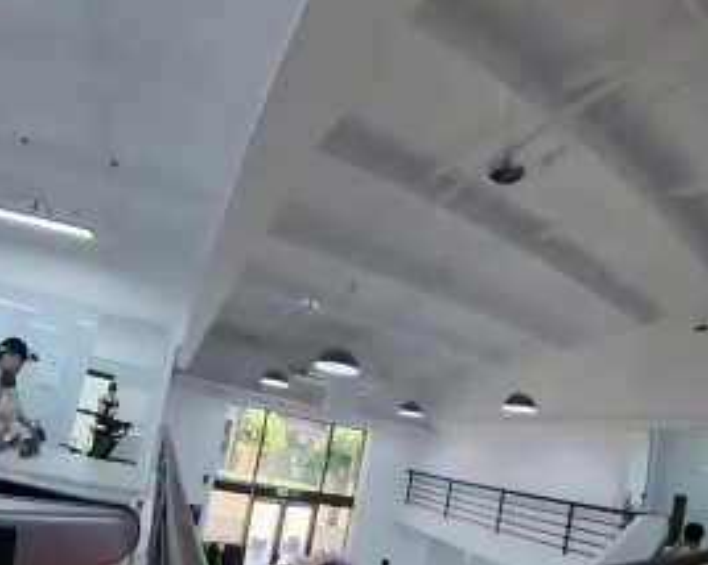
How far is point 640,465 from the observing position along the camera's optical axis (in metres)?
5.056

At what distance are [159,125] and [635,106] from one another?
3905mm

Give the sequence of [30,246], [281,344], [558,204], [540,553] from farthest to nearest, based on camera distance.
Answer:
[281,344] > [540,553] > [30,246] > [558,204]

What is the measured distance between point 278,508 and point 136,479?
5.876 m

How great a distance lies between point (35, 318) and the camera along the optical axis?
419.4 cm

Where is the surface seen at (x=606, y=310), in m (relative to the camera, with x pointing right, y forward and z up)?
(3.716, 5.491, -0.284)

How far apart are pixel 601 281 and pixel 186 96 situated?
5094 mm

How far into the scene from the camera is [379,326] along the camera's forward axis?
21.211 ft

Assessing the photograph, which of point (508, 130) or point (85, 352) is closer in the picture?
point (508, 130)

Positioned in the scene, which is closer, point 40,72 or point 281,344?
point 40,72

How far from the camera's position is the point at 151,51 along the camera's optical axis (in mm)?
2786

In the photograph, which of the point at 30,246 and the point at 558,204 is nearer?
the point at 558,204

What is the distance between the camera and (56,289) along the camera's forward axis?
4.460 m

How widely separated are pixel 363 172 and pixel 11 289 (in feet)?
15.157

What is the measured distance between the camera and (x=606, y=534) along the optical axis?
4802 millimetres

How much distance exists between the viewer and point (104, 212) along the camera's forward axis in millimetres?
4820

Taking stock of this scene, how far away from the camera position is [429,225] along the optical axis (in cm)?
454.2

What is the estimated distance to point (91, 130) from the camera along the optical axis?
3585 mm

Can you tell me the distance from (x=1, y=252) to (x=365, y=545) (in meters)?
8.535

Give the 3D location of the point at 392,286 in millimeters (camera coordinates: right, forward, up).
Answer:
(552, 5796, -50)

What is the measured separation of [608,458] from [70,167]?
8.457 meters

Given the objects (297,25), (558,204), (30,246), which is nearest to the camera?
(297,25)

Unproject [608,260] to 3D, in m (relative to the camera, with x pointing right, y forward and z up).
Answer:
(3.035, 4.493, 0.360)
